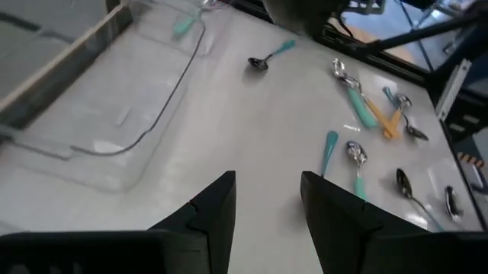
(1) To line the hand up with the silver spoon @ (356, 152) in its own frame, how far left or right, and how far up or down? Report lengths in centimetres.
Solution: Move the gripper 18.7 centimetres to the right and 11.8 centimetres down.
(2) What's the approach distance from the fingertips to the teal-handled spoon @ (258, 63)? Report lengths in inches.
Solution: 16.7 inches forward.
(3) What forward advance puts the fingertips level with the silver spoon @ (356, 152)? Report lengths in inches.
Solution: 12.3 inches.
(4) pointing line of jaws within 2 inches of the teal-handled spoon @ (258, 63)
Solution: yes
